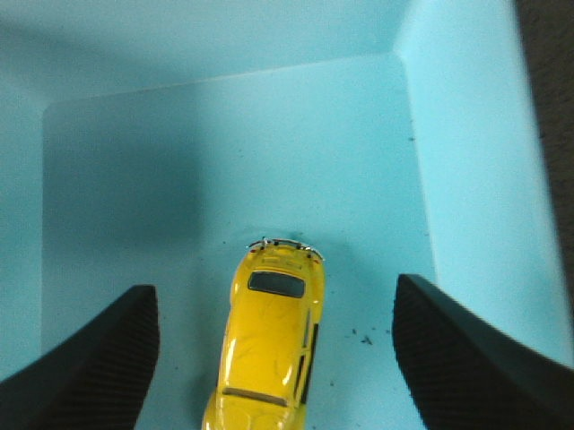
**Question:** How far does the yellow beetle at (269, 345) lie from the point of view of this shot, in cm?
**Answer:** 20.4 cm

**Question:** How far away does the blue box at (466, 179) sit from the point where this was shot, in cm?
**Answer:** 18.8 cm

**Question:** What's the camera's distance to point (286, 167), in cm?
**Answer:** 25.4 cm

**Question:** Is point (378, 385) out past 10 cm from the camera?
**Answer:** yes

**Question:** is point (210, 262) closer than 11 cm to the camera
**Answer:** no

